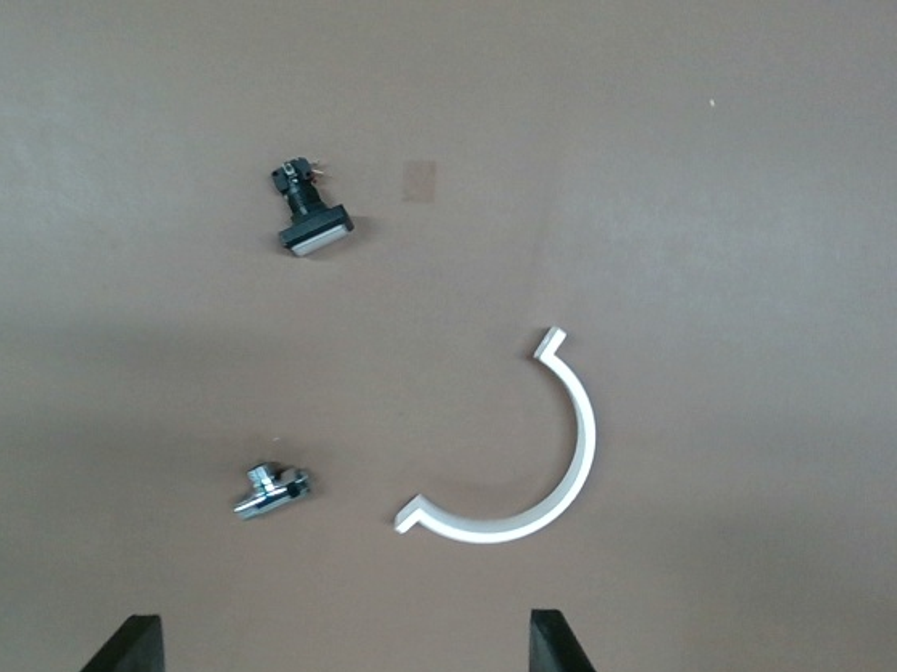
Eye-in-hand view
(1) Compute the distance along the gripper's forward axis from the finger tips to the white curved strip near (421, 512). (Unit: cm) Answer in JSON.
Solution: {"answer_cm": 31.5}
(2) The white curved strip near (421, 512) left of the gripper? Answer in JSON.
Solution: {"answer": false}
